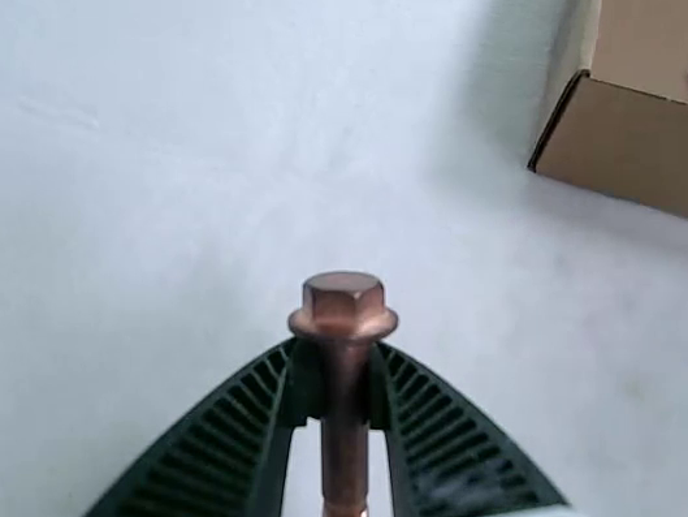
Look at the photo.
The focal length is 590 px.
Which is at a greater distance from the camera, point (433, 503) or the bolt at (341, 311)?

The bolt at (341, 311).

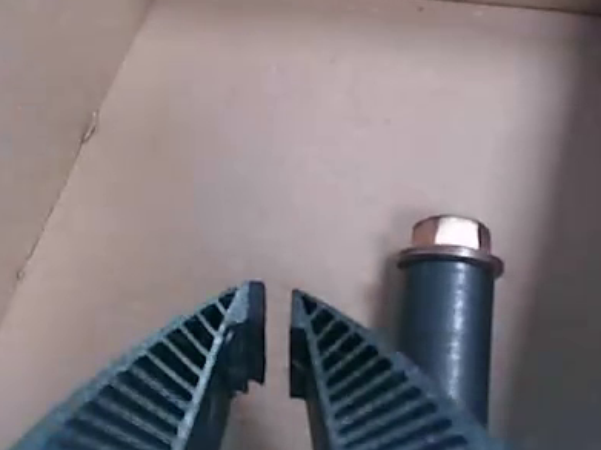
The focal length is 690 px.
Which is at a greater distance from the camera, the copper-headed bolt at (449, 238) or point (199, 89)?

Point (199, 89).

